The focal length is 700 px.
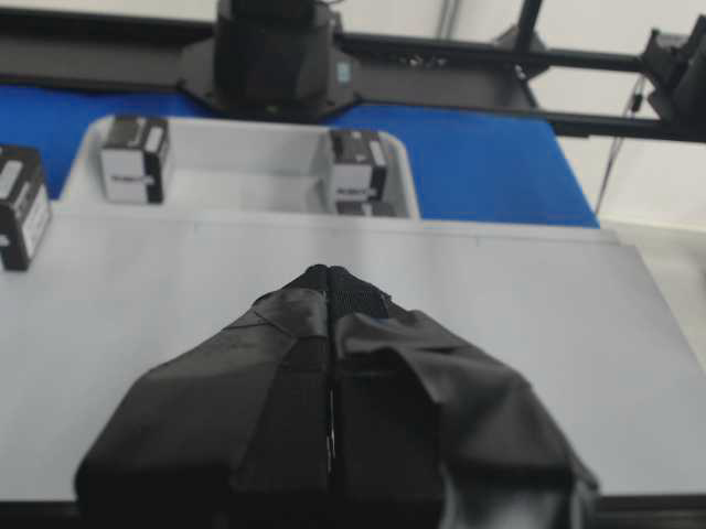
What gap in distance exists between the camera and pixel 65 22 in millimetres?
821

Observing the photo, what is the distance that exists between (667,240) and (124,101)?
5.936 feet

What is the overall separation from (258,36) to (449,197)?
0.24m

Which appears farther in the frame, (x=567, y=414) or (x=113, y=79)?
(x=113, y=79)

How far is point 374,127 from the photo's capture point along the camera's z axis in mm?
728

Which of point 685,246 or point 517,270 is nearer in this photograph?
point 517,270

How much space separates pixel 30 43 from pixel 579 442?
711mm

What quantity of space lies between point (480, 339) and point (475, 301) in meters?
0.03

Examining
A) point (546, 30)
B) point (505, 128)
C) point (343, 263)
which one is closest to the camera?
point (343, 263)

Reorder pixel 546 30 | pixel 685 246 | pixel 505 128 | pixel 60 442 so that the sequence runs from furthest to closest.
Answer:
pixel 685 246 > pixel 546 30 > pixel 505 128 > pixel 60 442

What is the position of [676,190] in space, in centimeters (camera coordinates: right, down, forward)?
(94.6, -19.7, 196.6)

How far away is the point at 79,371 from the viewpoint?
1.267 feet

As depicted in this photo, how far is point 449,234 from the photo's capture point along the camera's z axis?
50.7 centimetres

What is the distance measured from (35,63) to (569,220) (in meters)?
0.57

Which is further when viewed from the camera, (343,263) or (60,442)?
(343,263)

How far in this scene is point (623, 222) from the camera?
204.2cm

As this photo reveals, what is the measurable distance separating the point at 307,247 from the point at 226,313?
0.267 feet

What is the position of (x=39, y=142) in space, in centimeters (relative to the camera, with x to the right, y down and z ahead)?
(-27.6, -10.8, 64.1)

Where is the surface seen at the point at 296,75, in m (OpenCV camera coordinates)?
(-0.044, -0.185, 0.703)

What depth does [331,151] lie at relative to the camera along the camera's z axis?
0.61m

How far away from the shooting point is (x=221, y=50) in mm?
706

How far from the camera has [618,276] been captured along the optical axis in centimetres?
49.7

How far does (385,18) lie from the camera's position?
1564 mm
